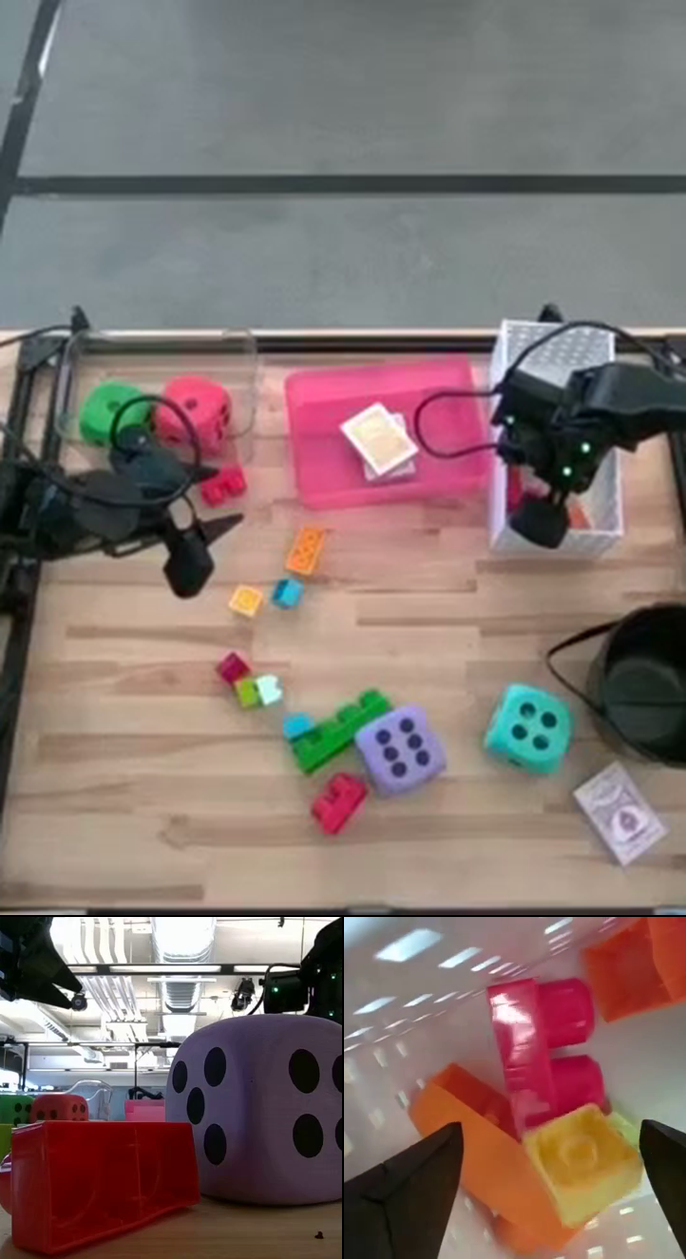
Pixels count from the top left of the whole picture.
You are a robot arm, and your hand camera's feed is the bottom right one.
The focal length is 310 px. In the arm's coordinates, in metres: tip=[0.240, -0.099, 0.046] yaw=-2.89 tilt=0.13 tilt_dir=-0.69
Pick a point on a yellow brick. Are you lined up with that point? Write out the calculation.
Yellow brick: at (584, 1165)
Where the gripper would land: (559, 1140)
Offset right in the picture ≈ 0.008 m
Offset up in the picture ≈ -0.007 m
Picture right, in the arm's axes = (cos(yaw), sin(yaw)) = (cos(-2.89), sin(-2.89)) = (-0.969, -0.249)
Picture up, in the arm's axes = (-sin(yaw), cos(yaw)) = (0.249, -0.969)
Move = offset right * picture right + offset up * picture up = 0.008 * (-0.969, -0.249) + (-0.007) * (0.249, -0.969) = (-0.009, 0.005) m
Goal = tip + move = (0.240, -0.099) + (-0.009, 0.005) = (0.231, -0.094) m
Length of the move = sqrt((-0.009)^2 + 0.005^2) = 0.010 m
Lined up (within 0.02 m)? 0.010 < 0.02, so yes
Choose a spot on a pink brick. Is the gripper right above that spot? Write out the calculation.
Pink brick: at (541, 1051)
Where the gripper would land: (559, 1140)
Offset right in the picture ≈ -0.008 m
Offset up in the picture ≈ 0.030 m
Picture right, in the arm's axes = (cos(yaw), sin(yaw)) = (cos(-2.89), sin(-2.89)) = (-0.969, -0.249)
Picture up, in the arm's axes = (-sin(yaw), cos(yaw)) = (0.249, -0.969)
Move = offset right * picture right + offset up * picture up = -0.008 * (-0.969, -0.249) + 0.030 * (0.249, -0.969) = (0.015, -0.027) m
Goal = tip + move = (0.240, -0.099) + (0.015, -0.027) = (0.255, -0.126) m
Length of the move = sqrt(0.015^2 + (-0.027)^2) = 0.031 m
Lined up (within 0.02 m)? 0.031 >= 0.02, so no
